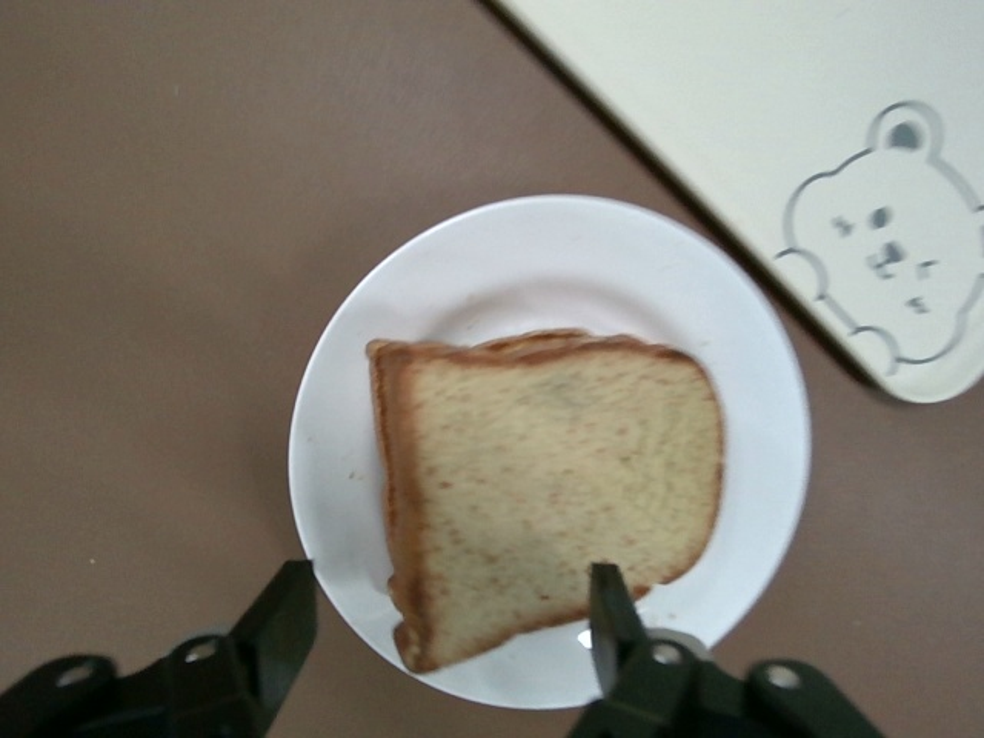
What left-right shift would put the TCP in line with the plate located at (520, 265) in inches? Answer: 0.9 inches to the right.
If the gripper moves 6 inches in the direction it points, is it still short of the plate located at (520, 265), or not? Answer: No.
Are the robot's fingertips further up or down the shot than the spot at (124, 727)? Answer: Up.
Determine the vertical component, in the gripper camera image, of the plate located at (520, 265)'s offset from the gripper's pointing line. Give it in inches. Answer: 3.7 inches up.
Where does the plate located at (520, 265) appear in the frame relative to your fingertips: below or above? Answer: Above.
